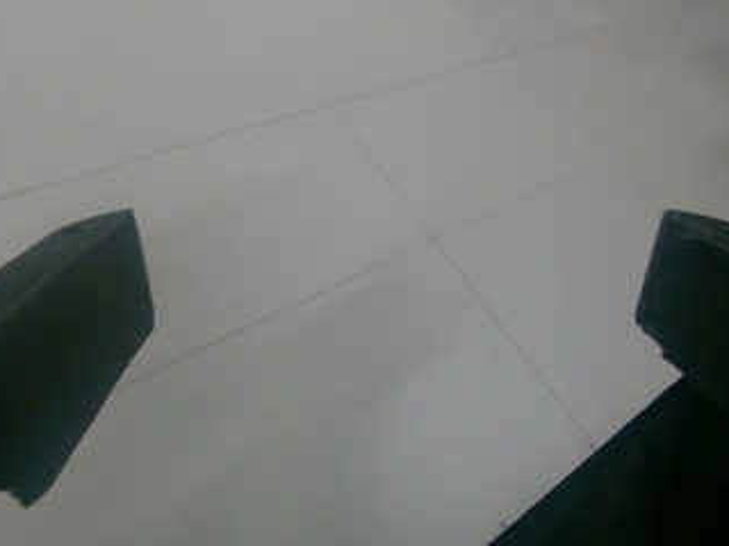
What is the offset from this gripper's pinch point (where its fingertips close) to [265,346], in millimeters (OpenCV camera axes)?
(-41, 32, 77)

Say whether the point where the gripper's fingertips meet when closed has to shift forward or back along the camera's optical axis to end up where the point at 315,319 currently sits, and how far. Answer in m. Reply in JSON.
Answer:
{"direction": "forward", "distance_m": 0.087}

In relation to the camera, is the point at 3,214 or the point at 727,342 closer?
the point at 727,342

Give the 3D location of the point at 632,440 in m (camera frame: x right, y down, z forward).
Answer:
(0.107, 0.067, 0.197)

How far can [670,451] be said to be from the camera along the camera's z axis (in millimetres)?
197

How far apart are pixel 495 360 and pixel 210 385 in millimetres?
112

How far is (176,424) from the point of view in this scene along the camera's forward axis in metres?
0.165

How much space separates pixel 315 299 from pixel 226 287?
35 mm

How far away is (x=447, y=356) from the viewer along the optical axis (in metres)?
0.199

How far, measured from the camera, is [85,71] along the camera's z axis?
234 mm

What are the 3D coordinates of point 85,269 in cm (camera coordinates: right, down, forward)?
(-4.0, 0.0, 7.0)

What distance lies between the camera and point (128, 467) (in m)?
0.156

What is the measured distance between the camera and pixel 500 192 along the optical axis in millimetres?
251

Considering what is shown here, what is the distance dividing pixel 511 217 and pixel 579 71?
146 mm

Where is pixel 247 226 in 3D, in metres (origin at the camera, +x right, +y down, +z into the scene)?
(-0.050, -0.020, 0.210)

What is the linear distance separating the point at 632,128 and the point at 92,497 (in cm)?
33.0

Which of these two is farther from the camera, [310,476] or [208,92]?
[208,92]

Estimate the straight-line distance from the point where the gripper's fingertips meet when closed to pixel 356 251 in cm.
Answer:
10.8

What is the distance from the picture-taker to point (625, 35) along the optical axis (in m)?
0.355

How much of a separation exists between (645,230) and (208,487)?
241 millimetres

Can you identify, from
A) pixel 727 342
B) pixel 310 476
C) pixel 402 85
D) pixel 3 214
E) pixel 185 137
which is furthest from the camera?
pixel 402 85

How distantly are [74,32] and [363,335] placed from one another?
21.1cm

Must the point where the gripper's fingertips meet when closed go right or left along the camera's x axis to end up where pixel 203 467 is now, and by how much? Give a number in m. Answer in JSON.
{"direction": "left", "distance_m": 0.057}

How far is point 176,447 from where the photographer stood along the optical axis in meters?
0.162

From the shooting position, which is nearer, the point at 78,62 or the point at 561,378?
the point at 561,378

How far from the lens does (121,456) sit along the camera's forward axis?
0.157m

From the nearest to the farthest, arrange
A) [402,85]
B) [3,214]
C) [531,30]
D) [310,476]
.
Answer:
[310,476] → [3,214] → [402,85] → [531,30]
